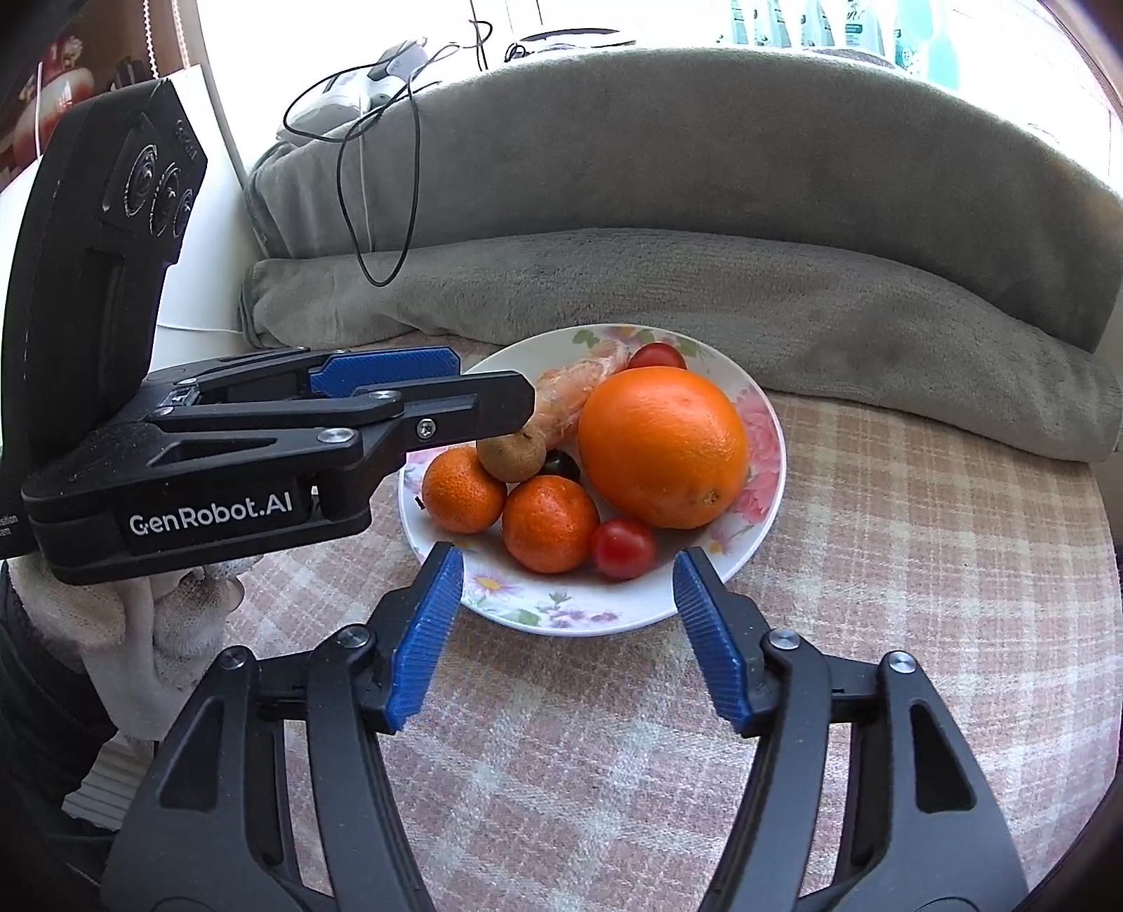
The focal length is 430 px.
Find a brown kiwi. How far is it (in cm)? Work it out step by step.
Pixel: (512, 457)
Opposite edges: (482, 466), (545, 447)
Span in the image = √((545 − 482)² + (466 − 447)²) = 66 px
Actual span ≈ 2.5 cm
Depth = focal length × actual span / span in the image = 430 × 2.5 / 66 = 16.3 cm
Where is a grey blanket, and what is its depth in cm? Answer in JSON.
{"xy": [731, 146], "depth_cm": 19.0}
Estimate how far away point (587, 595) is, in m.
0.155
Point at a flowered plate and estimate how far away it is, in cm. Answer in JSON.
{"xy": [579, 602], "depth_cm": 15.1}
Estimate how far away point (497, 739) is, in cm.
13.7
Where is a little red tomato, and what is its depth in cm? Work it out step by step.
Pixel: (622, 543)
Opposite edges: (591, 548), (655, 548)
Span in the image = 655 − 591 = 64 px
Actual span ≈ 2.5 cm
Depth = focal length × actual span / span in the image = 430 × 2.5 / 64 = 16.8 cm
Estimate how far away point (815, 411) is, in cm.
22.2
